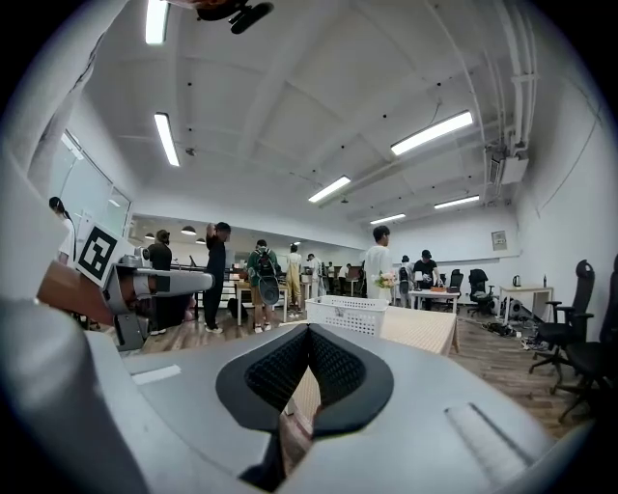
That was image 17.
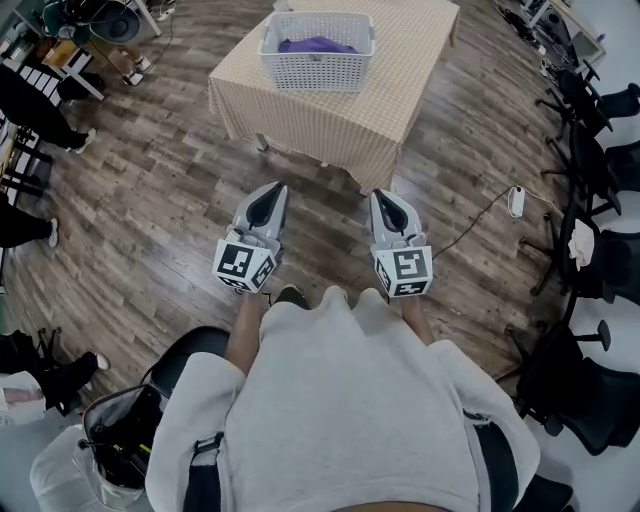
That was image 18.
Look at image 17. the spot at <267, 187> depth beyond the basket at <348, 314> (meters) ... 3.44
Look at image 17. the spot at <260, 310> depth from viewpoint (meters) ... 2.19
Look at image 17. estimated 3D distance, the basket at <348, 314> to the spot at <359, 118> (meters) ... 2.87
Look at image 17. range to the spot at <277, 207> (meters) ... 4.03
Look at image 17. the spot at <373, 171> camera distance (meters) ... 3.03
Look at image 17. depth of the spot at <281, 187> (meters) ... 4.11
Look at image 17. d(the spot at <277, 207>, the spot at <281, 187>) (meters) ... 0.66
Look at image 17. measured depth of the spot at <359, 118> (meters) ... 1.88
